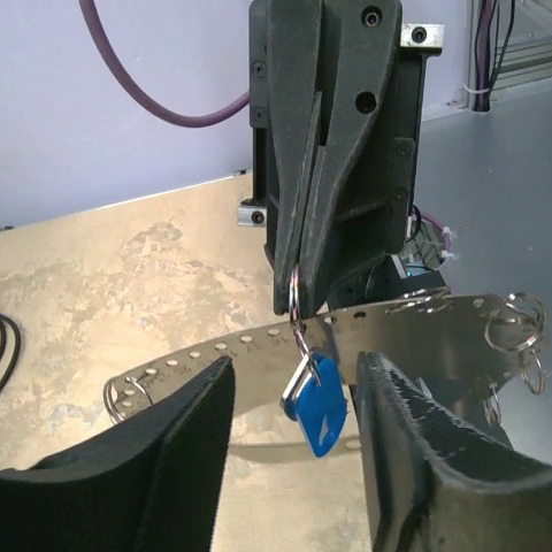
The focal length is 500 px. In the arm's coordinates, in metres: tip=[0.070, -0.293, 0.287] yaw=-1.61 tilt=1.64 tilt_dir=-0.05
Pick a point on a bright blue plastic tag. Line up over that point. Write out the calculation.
Bright blue plastic tag: pixel (322, 403)
Going straight down, the gripper lands at: (304, 367)
Error right in the picture ≈ 0.004 m
Error up in the picture ≈ -0.007 m
Picture right, in the arm's axes = (cos(yaw), sin(yaw)) = (cos(-1.61), sin(-1.61)) = (-0.039, -0.999)
Picture up, in the arm's axes = (-sin(yaw), cos(yaw)) = (0.999, -0.039)
Move = error right × picture right + error up × picture up = 0.004 × (-0.039, -0.999) + (-0.007) × (0.999, -0.039) = (-0.007, -0.004) m
Target = tip + move = (0.070, -0.293) + (-0.007, -0.004) = (0.063, -0.297) m
Distance to move = √((-0.007)² + (-0.004)²) = 0.008 m
Lined up to begin with (within 0.02 m)? 0.008 < 0.02, so yes
